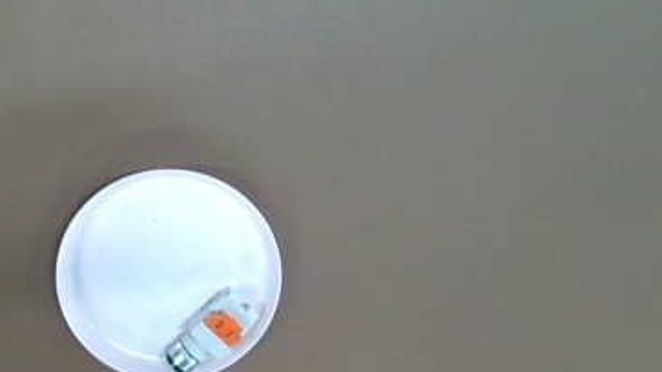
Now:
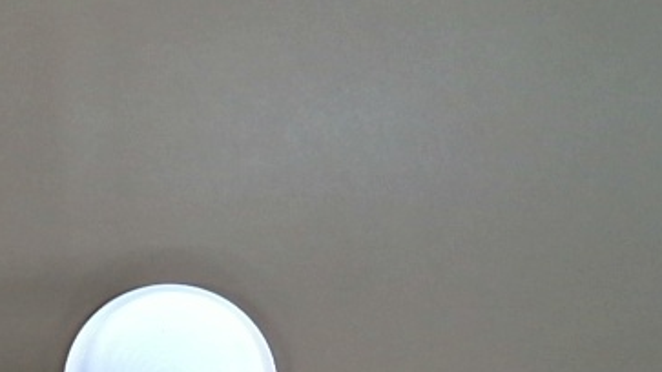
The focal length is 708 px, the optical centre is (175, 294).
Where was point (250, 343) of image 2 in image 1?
[249, 224]
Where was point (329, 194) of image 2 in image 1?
[327, 52]
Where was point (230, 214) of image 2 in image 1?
[218, 84]
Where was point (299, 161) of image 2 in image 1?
[292, 16]
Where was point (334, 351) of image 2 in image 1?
[339, 224]
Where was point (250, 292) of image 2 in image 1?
[246, 169]
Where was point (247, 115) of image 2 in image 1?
out of view
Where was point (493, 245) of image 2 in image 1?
[510, 95]
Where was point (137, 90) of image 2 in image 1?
out of view
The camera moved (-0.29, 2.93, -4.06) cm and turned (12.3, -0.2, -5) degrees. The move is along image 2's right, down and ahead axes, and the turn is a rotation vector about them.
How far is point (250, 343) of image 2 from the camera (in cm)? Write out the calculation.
In image 1: (249, 224)
Lens distortion: small
Without the rotation = (249, 224) rotated by (-12.3, 0.2, 5) degrees = (251, 383)
Shift in y = 383 - 343 = 40 px
Pixels from centre = 383 - 294 = 89 px
Depth = (focal length * move down - pixels from centre * move ahead) / shift = (708 * 2.93 - 89 * (-4.06)) / 40 = (2074.44 - (-361.34)) / 40 = 2435.78 / 40 = 60.9 cm
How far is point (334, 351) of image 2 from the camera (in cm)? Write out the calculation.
In image 1: (339, 224)
Lens distortion: small
Without the rotation = (339, 224) rotated by (-12.3, 0.2, 5) degrees = (341, 391)
Shift in y = 391 - 351 = 40 px
Pixels from centre = 391 - 294 = 97 px
Depth = (focal length * move down - pixels from centre * move ahead) / shift = (708 * 2.93 - 97 * (-4.06)) / 40 = (2074.44 - (-393.82)) / 40 = 2468.26 / 40 = 61.7 cm
